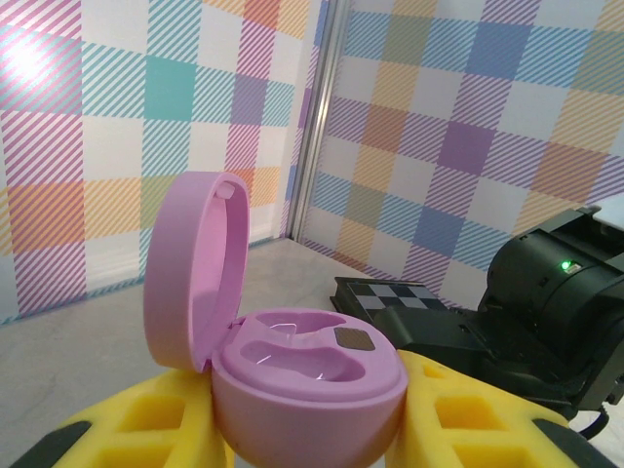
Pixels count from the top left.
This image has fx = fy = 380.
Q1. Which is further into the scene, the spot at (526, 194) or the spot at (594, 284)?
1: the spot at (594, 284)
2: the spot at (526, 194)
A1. 2

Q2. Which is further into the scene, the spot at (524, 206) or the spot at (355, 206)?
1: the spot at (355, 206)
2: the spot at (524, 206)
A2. 1

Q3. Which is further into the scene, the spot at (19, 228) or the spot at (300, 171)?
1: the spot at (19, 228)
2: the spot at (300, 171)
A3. 2

